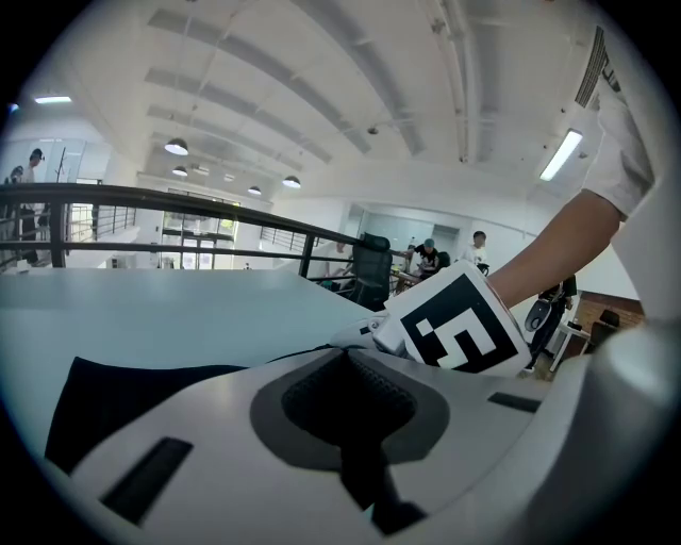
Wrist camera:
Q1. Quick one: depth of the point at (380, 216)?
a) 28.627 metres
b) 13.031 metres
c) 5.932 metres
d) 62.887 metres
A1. c

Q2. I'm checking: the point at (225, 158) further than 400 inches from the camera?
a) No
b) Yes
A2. a

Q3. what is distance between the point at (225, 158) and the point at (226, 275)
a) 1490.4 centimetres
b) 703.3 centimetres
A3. b

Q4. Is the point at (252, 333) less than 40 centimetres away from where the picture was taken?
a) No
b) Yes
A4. b

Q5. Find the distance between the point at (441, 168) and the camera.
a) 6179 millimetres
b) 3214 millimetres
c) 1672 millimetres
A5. b

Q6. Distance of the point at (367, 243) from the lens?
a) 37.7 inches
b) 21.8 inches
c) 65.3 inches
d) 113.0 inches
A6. c

